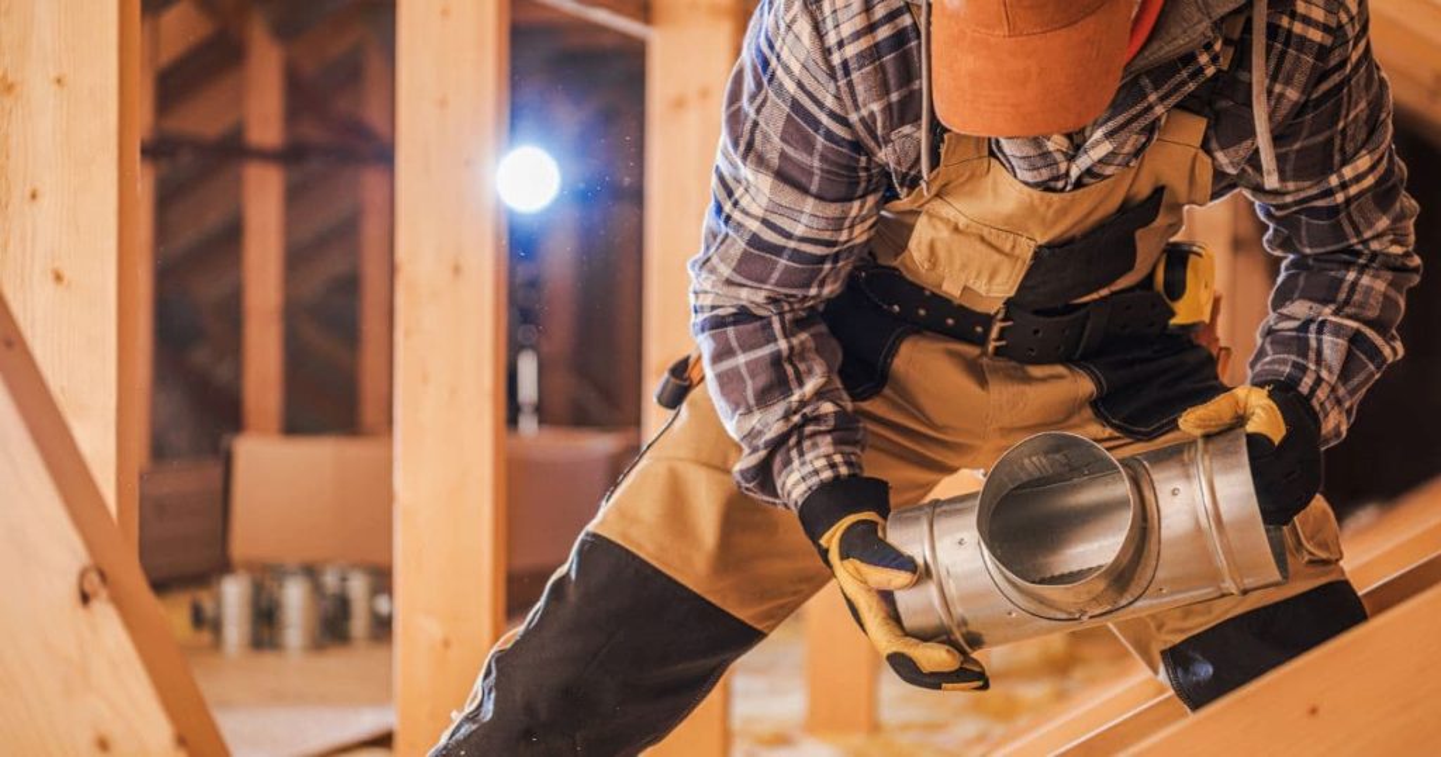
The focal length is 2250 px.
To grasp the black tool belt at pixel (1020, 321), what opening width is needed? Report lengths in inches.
2.2 in.
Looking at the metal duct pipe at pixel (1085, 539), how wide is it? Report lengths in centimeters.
17.6 cm.
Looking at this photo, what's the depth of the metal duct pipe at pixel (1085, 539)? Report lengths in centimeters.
217.0 cm.
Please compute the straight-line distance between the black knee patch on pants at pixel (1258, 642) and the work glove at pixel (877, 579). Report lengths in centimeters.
40.3 cm.
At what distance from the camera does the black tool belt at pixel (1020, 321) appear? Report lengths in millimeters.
2282 mm.
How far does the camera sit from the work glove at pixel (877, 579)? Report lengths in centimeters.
208.6 cm.
